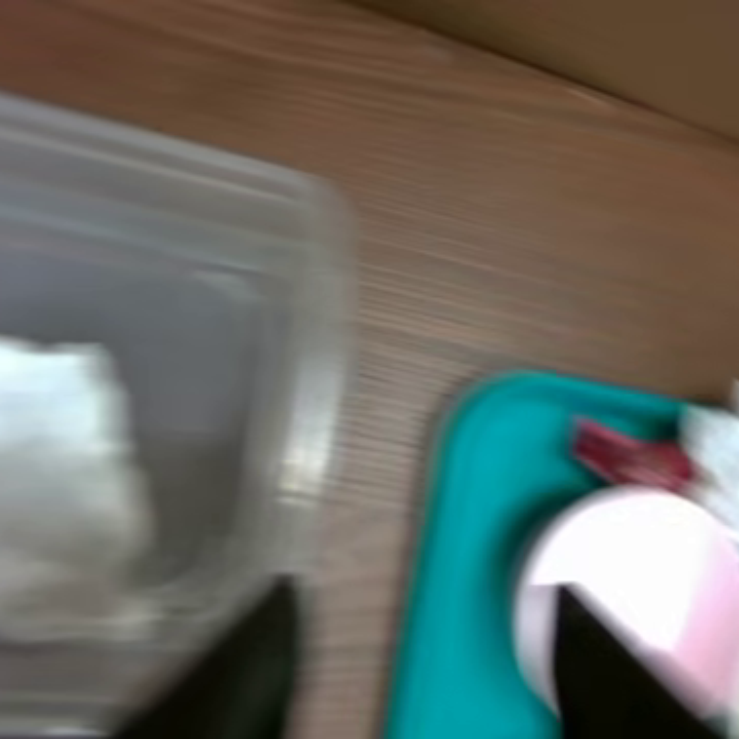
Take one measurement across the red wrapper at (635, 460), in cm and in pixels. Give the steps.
Physical size ≈ 5.9 cm
Endpoints: (574, 444), (691, 475)
Apparent size = √((691 − 574)² + (475 − 444)²) = 121 px
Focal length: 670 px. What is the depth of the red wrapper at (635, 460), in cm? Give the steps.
Depth = focal length × physical size ÷ apparent size = 670 × 5.9 ÷ 121 = 32.7 cm
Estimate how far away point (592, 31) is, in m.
0.33
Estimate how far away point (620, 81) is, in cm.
36.8
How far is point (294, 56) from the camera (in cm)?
33.4
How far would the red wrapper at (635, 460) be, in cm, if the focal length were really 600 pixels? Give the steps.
Depth = focal length × physical size ÷ apparent size = 600 × 5.9 ÷ 121 = 29.3 cm
